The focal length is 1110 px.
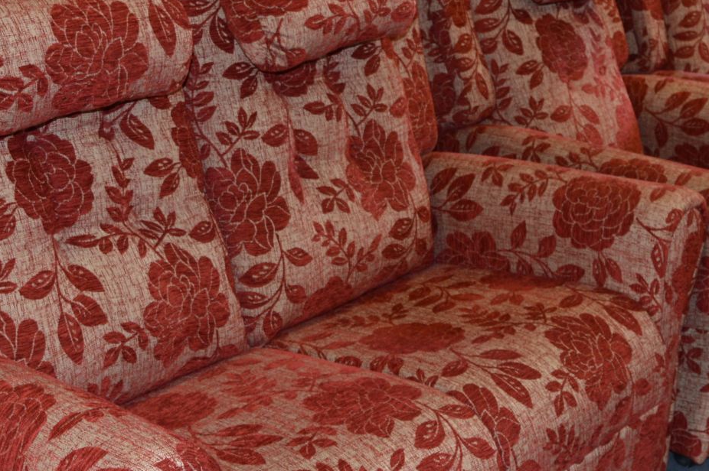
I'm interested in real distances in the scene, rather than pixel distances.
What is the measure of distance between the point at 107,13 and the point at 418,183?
0.73 meters

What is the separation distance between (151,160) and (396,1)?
0.55 metres

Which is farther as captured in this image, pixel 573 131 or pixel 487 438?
pixel 573 131

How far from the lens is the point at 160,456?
113 cm

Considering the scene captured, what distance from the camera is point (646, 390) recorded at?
1839 mm

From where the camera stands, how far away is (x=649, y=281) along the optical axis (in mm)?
1887

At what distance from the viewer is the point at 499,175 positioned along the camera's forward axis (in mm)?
2093

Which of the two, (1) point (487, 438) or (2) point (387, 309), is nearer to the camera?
(1) point (487, 438)

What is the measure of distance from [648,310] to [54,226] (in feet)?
3.23

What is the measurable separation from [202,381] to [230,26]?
0.57m

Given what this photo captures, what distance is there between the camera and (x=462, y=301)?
192cm

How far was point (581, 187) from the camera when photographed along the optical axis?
78.4 inches

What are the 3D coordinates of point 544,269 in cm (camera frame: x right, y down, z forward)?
(35, 6, 202)

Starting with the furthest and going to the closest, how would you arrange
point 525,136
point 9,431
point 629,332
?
point 525,136 → point 629,332 → point 9,431

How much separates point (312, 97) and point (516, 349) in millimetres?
571

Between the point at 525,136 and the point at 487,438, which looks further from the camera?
the point at 525,136

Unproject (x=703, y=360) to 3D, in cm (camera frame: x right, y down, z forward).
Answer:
(65, 23, 206)

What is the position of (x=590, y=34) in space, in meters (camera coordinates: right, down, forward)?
(0.53, -0.46, 2.53)

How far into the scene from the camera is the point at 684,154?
8.58 feet

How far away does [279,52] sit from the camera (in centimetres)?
179

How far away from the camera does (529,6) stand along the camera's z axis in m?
2.44

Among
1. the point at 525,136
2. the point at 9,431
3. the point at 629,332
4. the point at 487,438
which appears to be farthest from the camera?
the point at 525,136

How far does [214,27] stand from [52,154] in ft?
1.21
